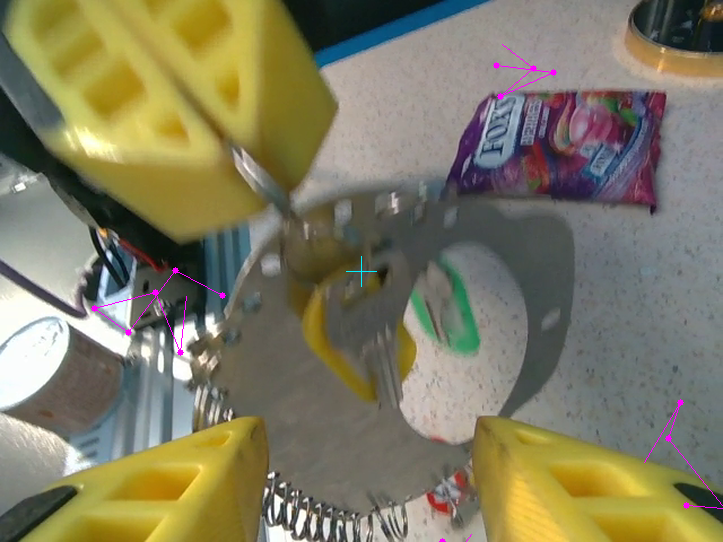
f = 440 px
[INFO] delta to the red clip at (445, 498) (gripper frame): Right by 2 in, down by 6 in, forward by 4 in.
